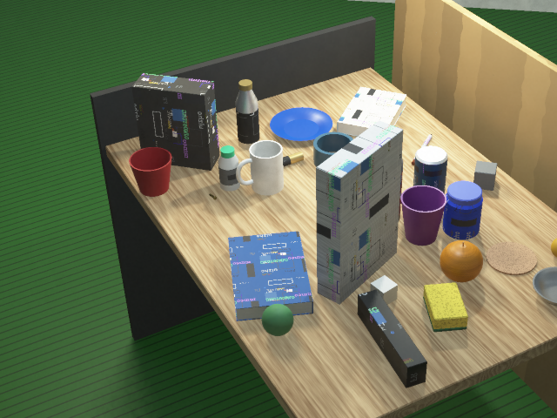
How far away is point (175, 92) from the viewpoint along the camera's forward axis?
2036 millimetres

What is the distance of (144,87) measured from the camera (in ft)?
6.74

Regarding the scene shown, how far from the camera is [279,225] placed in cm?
197.1

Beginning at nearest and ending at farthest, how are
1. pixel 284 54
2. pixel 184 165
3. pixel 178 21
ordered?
1. pixel 184 165
2. pixel 284 54
3. pixel 178 21

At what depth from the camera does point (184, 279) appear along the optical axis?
2.58 metres

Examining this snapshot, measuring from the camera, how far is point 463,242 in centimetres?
177.7

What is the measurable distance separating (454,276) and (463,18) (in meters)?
0.71

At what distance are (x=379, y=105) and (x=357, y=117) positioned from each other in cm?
7.7

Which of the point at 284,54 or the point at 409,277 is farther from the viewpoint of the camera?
the point at 284,54

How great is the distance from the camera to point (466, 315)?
169.6 cm

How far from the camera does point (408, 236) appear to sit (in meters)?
1.91

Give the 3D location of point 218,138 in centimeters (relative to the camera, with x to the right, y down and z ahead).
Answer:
(-13.6, -15.8, 215.1)

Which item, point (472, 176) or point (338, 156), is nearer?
point (338, 156)

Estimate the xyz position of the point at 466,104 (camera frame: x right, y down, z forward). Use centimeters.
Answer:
(45.0, -25.0, 229.6)

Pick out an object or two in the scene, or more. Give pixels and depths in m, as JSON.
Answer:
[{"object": "box", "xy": [177, 118], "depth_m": 2.076}, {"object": "bottle", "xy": [228, 169], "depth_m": 2.038}]

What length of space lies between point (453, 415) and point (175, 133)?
3.220 ft

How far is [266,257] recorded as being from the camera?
1.84 metres

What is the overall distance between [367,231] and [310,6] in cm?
265.3
